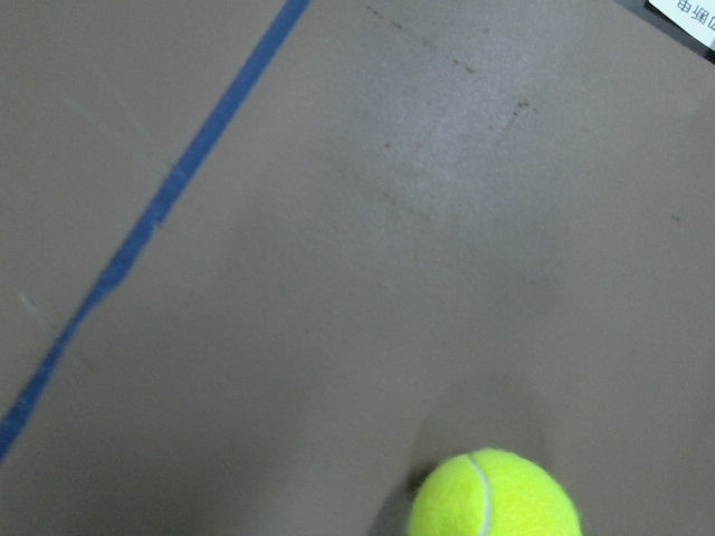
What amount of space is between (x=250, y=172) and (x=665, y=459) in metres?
0.250

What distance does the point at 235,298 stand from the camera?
24.1cm

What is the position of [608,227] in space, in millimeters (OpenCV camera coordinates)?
(129, -20, 266)

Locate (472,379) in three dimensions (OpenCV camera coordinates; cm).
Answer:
(5.5, 5.5, 25.1)

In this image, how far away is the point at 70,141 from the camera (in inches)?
9.37

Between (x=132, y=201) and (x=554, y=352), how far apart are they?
8.48 inches

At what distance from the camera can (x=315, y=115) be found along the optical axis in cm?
25.3

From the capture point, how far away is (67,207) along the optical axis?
235 mm

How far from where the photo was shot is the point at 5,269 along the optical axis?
0.230 meters

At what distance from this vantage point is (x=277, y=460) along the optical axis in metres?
0.237

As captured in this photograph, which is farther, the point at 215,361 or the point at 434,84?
the point at 434,84

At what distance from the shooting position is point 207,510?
0.231m

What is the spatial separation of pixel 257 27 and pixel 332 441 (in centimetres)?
20.3

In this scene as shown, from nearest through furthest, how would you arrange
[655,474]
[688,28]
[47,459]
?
1. [47,459]
2. [655,474]
3. [688,28]

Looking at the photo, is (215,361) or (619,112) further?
(619,112)

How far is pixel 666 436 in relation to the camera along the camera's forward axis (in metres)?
0.260

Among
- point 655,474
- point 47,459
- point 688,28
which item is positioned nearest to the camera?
point 47,459

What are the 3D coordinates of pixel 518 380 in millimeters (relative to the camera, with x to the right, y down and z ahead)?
(78, 56, 253)

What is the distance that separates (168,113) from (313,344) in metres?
0.129

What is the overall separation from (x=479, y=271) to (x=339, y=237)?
72 millimetres

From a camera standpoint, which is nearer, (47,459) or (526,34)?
(47,459)

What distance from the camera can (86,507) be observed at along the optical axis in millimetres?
225
